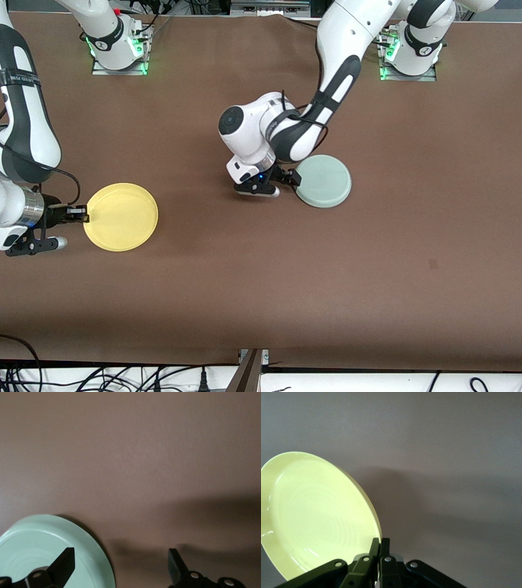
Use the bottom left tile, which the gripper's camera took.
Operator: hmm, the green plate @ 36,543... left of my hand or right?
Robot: left
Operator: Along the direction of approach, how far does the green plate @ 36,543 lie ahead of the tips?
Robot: 3.7 cm
